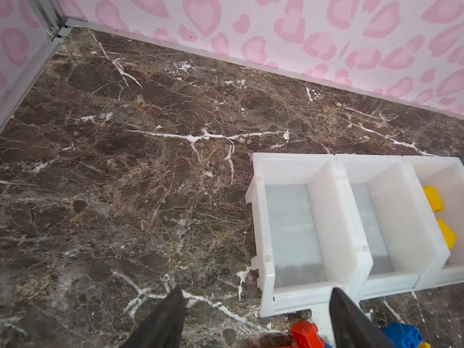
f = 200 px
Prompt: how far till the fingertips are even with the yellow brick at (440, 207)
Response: 23.5 cm ahead.

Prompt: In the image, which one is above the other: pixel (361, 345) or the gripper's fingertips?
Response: In the image, the gripper's fingertips are above pixel (361, 345).

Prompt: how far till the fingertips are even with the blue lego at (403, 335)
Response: 8.6 cm ahead.

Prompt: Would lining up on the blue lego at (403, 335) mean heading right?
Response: yes

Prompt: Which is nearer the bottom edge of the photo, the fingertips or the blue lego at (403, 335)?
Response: The blue lego at (403, 335) is closer to the bottom edge than the fingertips.

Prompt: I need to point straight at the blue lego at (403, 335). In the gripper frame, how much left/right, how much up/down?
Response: Go 18.7 cm right and 19.1 cm down.

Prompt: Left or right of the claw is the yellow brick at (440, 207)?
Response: The answer is right.

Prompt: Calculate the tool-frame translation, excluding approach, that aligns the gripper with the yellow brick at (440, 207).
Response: It's 32.0 cm right and 10.9 cm down.

